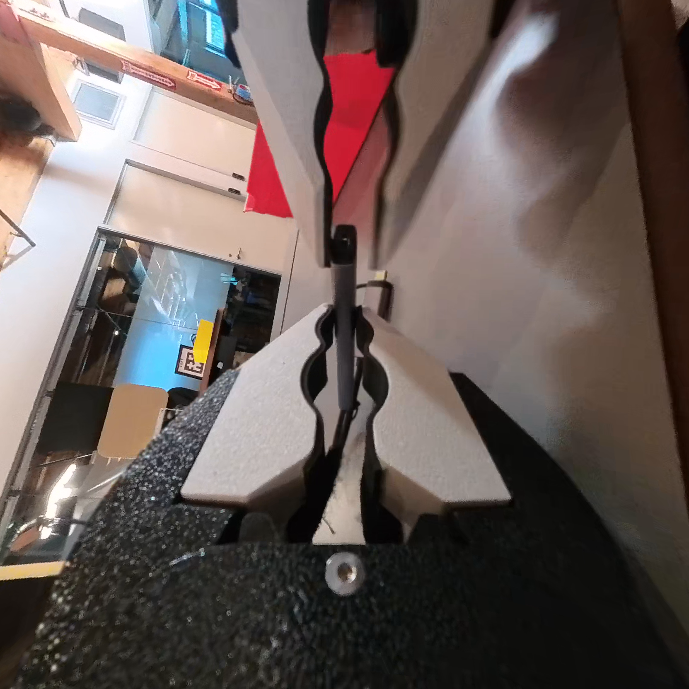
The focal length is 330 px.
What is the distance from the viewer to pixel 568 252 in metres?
0.098

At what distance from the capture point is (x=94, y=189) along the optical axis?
381.4cm

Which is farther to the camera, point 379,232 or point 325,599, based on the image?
point 379,232

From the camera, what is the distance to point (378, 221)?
0.337 feet

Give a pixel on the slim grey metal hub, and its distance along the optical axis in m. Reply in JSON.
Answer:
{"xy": [344, 331], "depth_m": 0.134}

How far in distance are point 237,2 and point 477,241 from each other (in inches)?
4.25

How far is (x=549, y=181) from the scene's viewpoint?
0.360 ft

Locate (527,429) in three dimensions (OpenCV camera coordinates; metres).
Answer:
(0.054, 0.025, 0.099)

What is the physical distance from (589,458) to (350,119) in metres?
0.341

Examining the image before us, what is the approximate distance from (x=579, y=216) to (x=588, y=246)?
11 mm

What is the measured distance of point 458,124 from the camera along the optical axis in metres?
0.171

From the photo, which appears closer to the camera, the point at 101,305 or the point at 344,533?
the point at 344,533

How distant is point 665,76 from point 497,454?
110 mm

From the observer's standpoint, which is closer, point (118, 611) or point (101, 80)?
point (118, 611)

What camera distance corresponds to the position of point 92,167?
3.856 meters

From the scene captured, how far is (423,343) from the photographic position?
161mm

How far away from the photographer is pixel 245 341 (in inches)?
162.16

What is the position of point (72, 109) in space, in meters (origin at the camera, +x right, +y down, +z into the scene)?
(-2.987, -2.585, 3.612)
